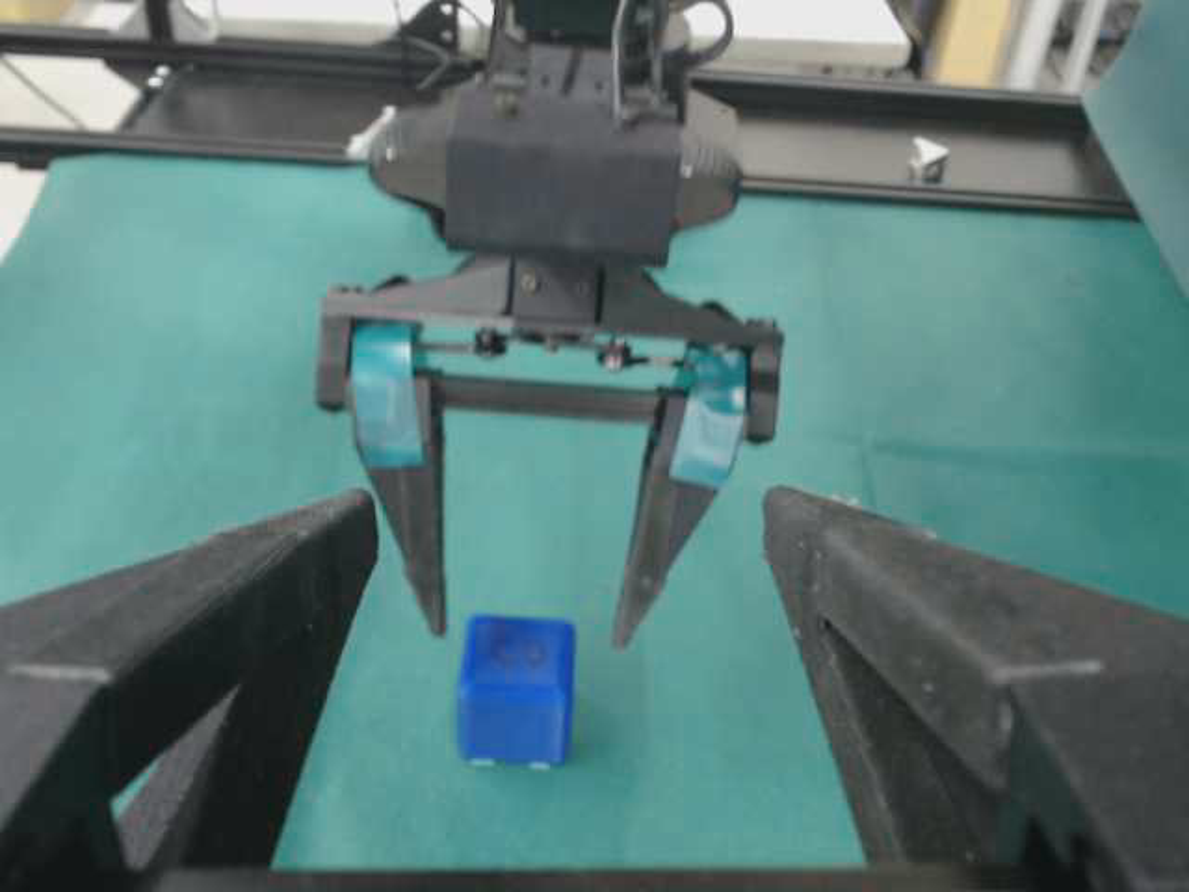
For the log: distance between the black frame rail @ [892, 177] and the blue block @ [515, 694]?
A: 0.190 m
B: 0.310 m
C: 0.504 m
C
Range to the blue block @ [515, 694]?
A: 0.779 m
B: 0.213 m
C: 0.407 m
C
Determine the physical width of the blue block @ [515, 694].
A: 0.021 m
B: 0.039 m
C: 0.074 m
B
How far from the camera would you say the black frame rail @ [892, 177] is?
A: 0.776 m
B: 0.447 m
A
